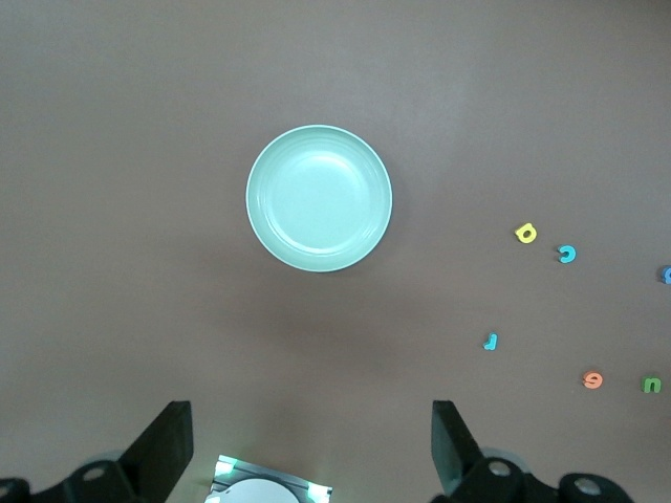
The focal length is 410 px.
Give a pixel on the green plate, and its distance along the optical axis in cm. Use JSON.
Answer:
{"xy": [318, 197], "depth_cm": 56.6}

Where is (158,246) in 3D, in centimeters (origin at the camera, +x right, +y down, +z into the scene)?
(-26.6, -1.4, 59.8)

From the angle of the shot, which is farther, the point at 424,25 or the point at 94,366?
the point at 94,366

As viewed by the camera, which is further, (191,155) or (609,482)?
(191,155)

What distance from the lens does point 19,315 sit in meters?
0.63

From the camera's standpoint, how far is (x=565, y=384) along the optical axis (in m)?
0.62

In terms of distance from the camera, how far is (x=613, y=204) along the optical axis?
1.834 feet

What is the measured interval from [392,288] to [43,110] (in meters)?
0.55

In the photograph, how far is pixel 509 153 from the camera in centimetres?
55.1

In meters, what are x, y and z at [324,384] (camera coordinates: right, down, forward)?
(-0.022, 0.200, 0.633)

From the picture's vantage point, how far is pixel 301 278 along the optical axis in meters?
0.60

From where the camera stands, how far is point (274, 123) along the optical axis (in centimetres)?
55.5

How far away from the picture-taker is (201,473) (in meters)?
0.68

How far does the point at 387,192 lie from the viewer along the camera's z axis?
548mm

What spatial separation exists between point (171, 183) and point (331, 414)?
0.43m

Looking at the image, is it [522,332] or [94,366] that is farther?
[94,366]

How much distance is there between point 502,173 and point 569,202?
0.10m

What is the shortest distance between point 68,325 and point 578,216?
77.8 cm
